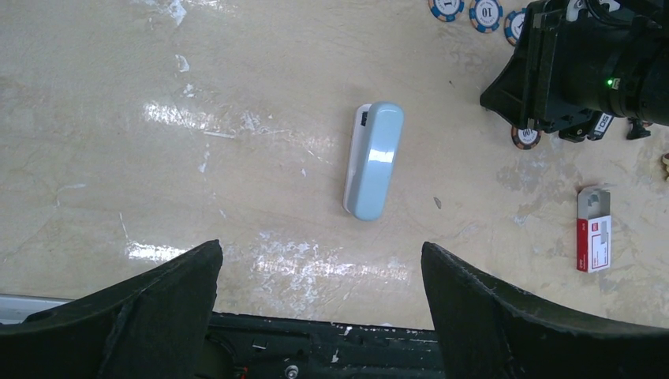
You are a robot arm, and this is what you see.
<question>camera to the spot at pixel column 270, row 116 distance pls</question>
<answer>30.6cm</answer>
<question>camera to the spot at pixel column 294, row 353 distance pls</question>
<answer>33.0cm</answer>
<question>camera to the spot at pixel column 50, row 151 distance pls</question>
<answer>26.4cm</answer>
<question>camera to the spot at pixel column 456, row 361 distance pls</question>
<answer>10.6cm</answer>
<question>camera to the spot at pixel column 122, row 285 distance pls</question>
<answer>9.3cm</answer>
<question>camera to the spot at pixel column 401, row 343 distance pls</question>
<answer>36.6cm</answer>
